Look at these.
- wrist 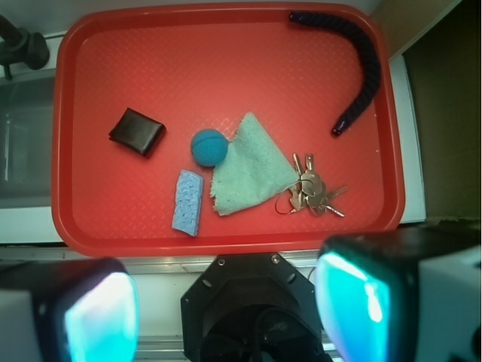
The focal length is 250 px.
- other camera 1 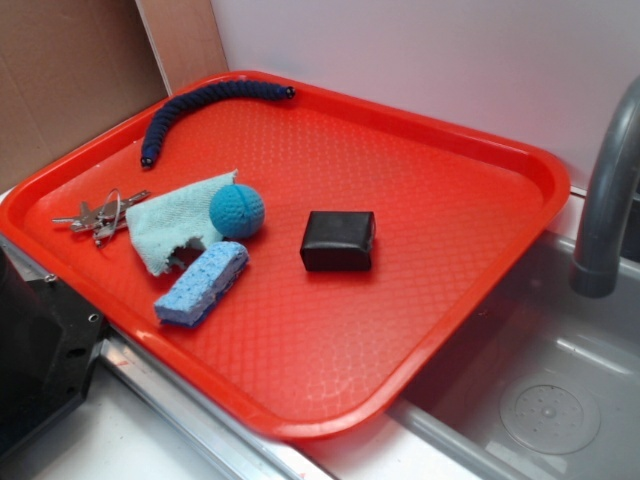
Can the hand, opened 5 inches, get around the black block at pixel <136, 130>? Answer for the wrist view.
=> yes
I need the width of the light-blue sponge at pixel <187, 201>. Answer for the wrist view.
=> approx. 1.1 inches
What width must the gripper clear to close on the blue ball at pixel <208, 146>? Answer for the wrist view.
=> approx. 1.4 inches
